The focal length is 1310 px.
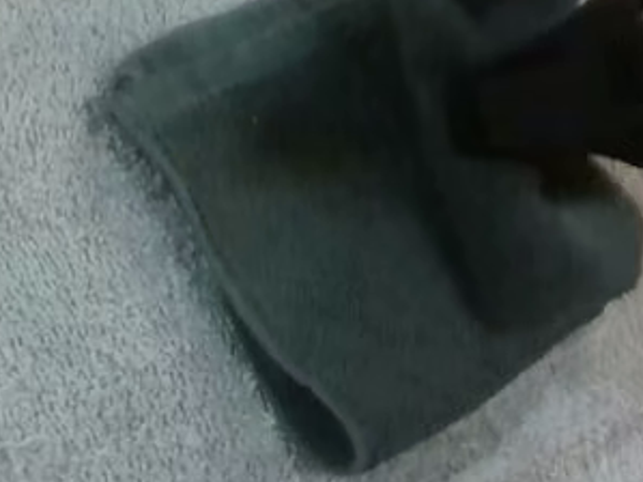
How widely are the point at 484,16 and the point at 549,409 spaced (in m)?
0.12

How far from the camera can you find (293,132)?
1.260ft

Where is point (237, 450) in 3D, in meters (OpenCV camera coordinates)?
(-0.022, 0.056, 0.345)

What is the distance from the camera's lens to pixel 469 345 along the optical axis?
0.39 metres

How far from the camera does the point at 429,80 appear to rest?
38.9 centimetres

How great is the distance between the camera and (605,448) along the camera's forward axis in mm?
425

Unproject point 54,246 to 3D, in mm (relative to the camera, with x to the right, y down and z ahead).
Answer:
(-69, 1, 336)

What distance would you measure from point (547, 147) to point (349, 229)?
0.200 feet

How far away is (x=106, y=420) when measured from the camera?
0.33m

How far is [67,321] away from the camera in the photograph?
331 millimetres

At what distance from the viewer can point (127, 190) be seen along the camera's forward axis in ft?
1.17

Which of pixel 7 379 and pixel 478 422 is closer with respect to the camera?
pixel 7 379

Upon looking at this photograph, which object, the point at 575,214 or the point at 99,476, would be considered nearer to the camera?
the point at 99,476

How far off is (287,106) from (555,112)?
8.0cm

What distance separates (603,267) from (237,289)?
0.12 m

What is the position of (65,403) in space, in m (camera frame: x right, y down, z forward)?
(-0.063, 0.040, 0.322)

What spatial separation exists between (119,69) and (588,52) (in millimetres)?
126

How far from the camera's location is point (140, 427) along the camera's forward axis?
331mm

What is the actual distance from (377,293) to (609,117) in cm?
8.5

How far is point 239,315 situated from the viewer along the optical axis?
0.36 metres

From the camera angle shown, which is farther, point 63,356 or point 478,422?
point 478,422
